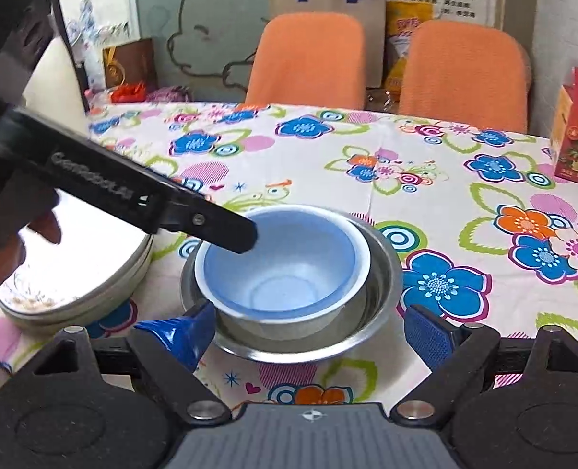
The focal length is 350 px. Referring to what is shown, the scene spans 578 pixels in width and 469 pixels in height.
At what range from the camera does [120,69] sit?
5.100 ft

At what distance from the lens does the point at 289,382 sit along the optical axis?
21.5cm

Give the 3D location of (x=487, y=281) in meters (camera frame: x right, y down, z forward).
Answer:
(0.163, 0.041, 0.264)

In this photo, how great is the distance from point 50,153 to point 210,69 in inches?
69.64

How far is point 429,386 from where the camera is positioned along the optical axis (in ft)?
0.208

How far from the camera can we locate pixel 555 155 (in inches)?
15.50

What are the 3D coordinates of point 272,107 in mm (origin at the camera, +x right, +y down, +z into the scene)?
(-32, -228, 617)

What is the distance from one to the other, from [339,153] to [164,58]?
166.1cm

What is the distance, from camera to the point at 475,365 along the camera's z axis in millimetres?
69

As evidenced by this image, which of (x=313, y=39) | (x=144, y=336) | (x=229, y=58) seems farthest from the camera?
(x=229, y=58)

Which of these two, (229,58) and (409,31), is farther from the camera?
(229,58)

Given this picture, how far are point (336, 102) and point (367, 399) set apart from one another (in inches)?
34.67

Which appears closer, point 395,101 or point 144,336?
point 144,336

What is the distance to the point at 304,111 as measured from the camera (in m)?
0.595

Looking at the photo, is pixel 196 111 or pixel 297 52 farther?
pixel 297 52

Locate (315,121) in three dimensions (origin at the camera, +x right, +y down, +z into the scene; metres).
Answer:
(0.041, -0.179, 0.551)

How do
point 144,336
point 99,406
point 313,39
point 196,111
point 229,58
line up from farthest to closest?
point 229,58
point 313,39
point 196,111
point 144,336
point 99,406

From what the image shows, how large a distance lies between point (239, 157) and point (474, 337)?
0.425 m

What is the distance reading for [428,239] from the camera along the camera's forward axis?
0.312m

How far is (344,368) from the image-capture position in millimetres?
219

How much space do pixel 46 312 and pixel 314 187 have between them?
0.297m

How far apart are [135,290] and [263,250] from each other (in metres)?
0.118

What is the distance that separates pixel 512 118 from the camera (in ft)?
2.675
